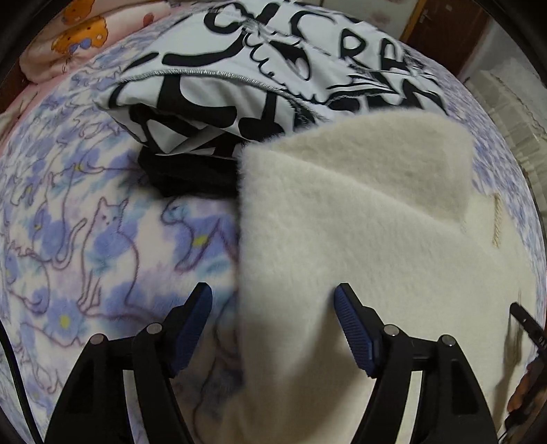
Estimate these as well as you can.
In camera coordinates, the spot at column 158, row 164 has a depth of 13 centimeters.
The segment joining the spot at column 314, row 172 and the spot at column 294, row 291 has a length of 7 centimeters.
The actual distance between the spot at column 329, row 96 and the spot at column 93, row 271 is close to 22 centimeters.
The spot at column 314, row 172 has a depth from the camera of 12 centimeters.
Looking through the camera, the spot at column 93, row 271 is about 12 centimeters away.
